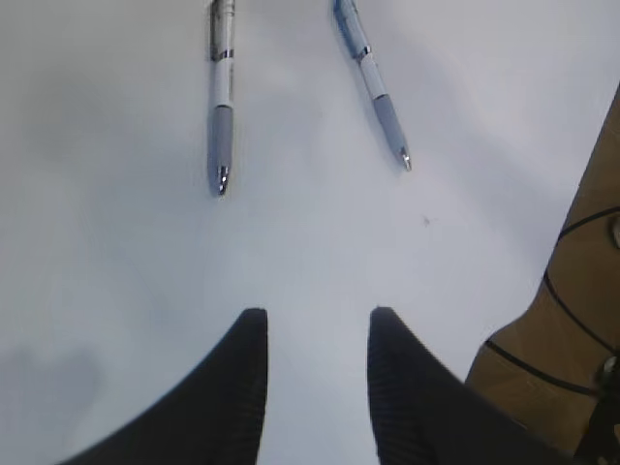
Prompt: What is the direct line distance between the surface at (109,188) and the pens near (223,138)? Tell me briefly.
Response: About 2.8 inches.

Prompt: What is the direct line distance between the surface at (387,335) and the surface at (485,232)? Tell me briefly.
Response: About 10.5 inches.

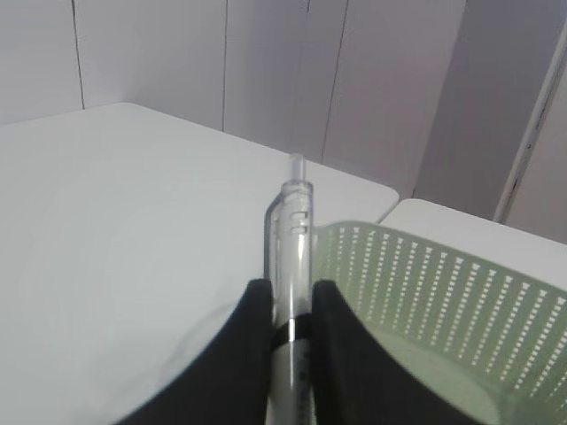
Prompt: What is the direct line distance between the surface at (159,288) and the surface at (191,244)? Tell me briefly.
Response: About 3.0 inches.

Prompt: What is the direct line distance between the surface at (467,384) and the surface at (294,348)? Tell me briefly.
Response: About 11.3 inches.

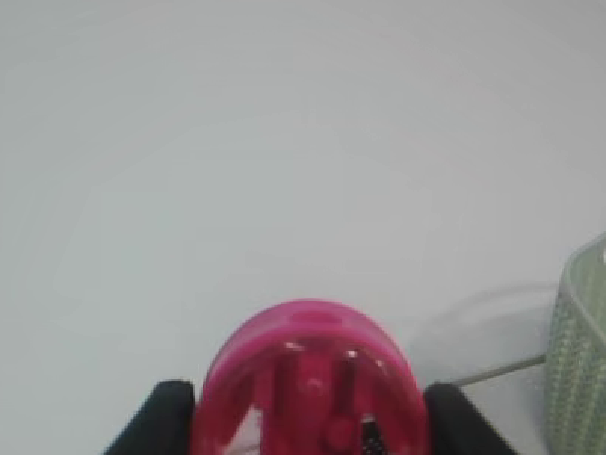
Prompt: What is the direct line distance between the pink pencil sharpener near (312,454) and the surface at (49,192)? Tell me briefly.
Response: About 15.6 inches.

Prompt: What is the direct line distance between the surface at (448,446) and the surface at (163,179)? Tell me briefly.
Response: About 16.2 inches.

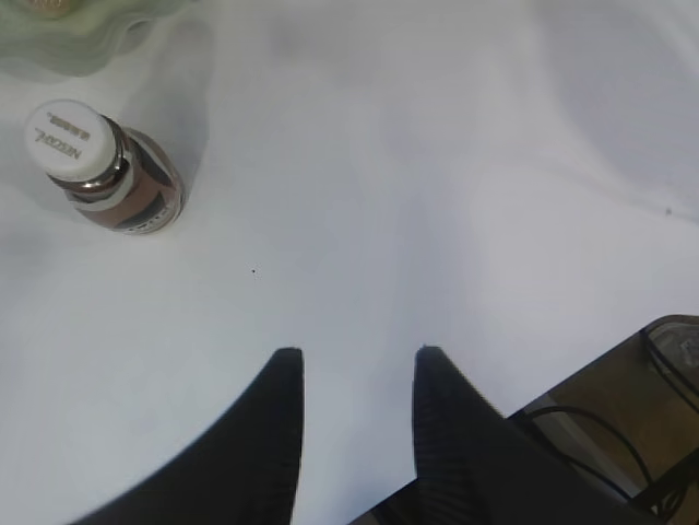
Prompt: What is the direct line distance between the surface at (146,268) and the coffee near (104,168)? Tell me briefly.
Response: About 6.2 inches.

Prompt: What is the direct line distance between the surface at (317,373) and the surface at (384,51)? Tell me briefly.
Response: About 9.9 inches.

